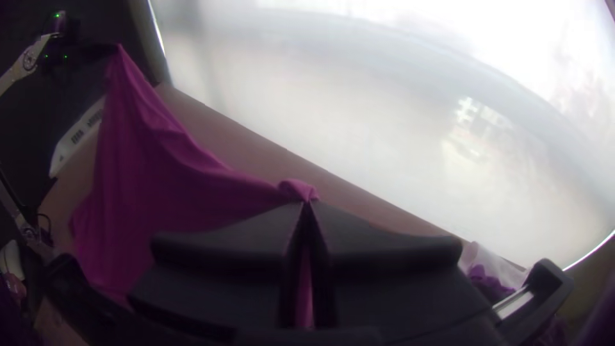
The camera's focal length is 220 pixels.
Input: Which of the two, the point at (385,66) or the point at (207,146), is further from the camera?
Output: The point at (207,146)
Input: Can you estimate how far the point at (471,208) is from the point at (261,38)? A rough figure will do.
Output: 0.62 m
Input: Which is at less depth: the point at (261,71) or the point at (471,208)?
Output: The point at (471,208)
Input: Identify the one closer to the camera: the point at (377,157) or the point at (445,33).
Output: The point at (445,33)
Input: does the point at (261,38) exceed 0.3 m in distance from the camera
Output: Yes
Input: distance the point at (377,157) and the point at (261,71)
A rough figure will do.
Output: 0.35 m
